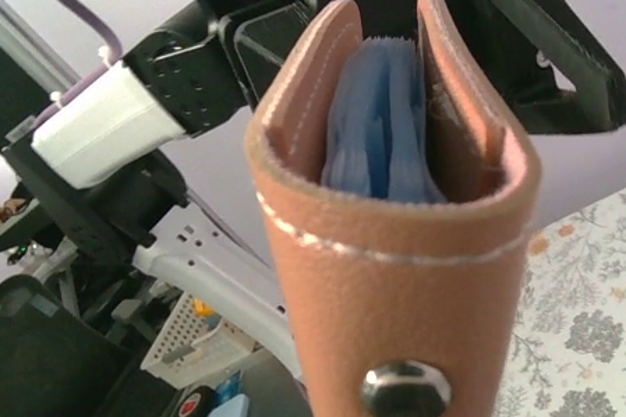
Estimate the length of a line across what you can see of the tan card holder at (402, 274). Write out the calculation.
Real size: about 2.0 cm
Edges: (286, 303), (526, 241)
Size in pixels = sqrt((526 - 286)^2 + (303 - 241)^2) = 248 px
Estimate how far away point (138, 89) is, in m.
0.33
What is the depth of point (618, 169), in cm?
75.2
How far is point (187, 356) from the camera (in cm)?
102.0
